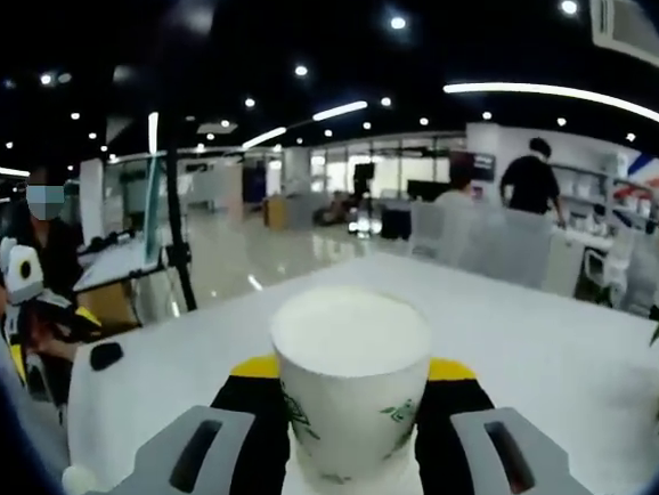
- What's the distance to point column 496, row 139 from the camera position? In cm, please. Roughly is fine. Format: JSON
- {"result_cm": 359}
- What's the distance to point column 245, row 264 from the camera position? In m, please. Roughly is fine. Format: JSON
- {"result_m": 3.55}
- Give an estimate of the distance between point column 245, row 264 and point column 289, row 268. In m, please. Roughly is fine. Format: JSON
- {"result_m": 0.75}
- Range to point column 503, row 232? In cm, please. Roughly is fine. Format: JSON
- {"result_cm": 73}
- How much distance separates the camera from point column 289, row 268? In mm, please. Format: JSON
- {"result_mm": 3348}
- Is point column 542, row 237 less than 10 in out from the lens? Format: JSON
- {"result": false}
